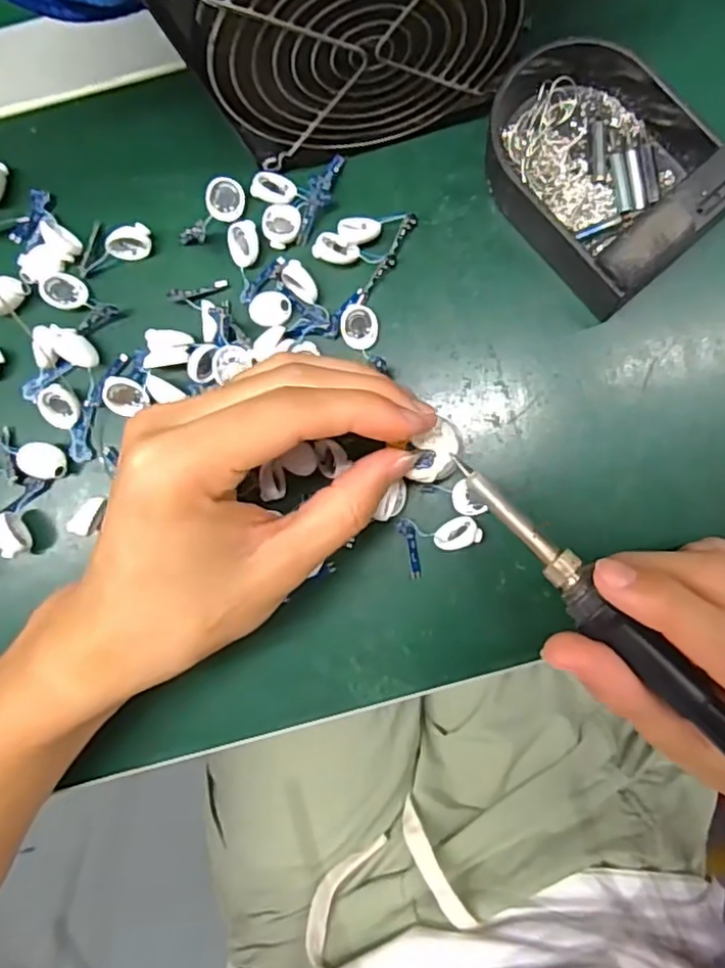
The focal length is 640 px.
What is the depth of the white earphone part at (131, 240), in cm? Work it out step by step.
Edges: (104, 243), (153, 242)
Real span ≈ 2.1 cm
Apparent span = √((153 − 104)² + (243 − 242)²) = 49 px
Depth = focal length × real span / apparent span = 640 × 2.1 / 49 = 27.4 cm
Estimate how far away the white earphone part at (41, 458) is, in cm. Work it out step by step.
Edges: (14, 461), (68, 461)
Real span ≈ 2.3 cm
Apparent span = 68 − 14 = 54 px
Depth = focal length × real span / apparent span = 640 × 2.3 / 54 = 27.3 cm
